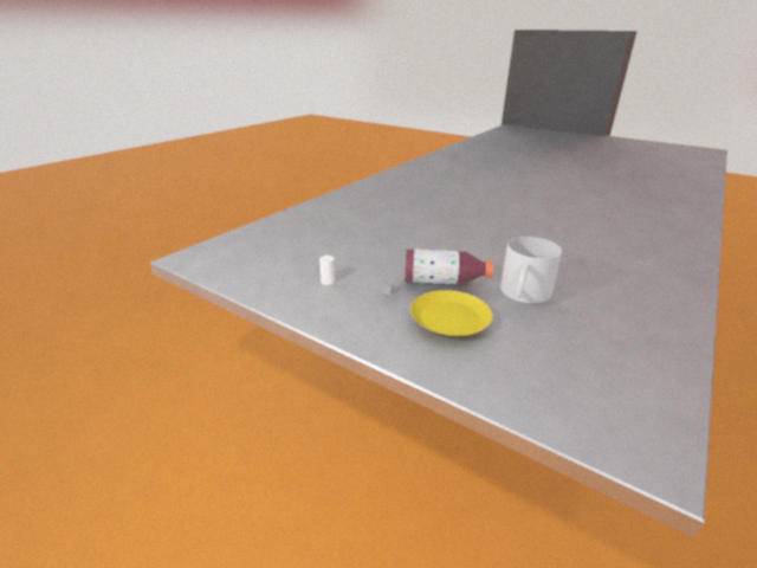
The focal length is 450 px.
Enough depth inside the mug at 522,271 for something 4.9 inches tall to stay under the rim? nope
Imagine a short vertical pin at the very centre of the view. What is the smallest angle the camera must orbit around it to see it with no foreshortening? roughly 30 deg
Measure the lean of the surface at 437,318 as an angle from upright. roughly 90 deg
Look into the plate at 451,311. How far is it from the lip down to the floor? roughly 0.5 inches
